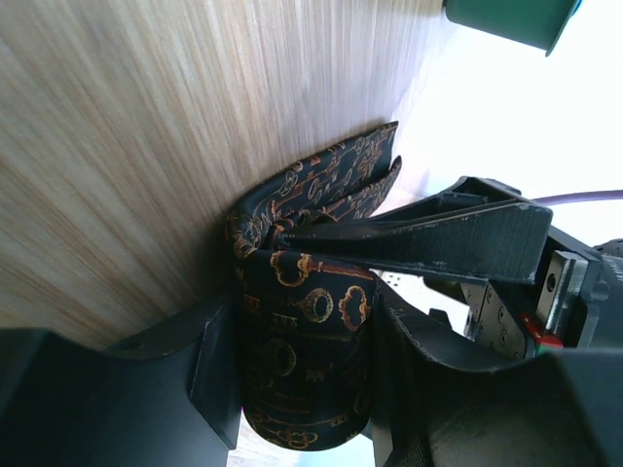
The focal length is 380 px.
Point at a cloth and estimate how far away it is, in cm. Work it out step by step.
Pixel: (304, 305)
Endpoints: (234, 272), (376, 290)
Apparent span = sqrt((376 - 234)**2 + (290 - 272)**2) = 143 px
True span ~ 4.1 cm
Distance = focal length * true span / apparent span = 380 * 4.1 / 143 = 10.9 cm
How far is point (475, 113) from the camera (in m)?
0.684
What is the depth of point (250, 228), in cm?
11.7
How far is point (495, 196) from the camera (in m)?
0.155
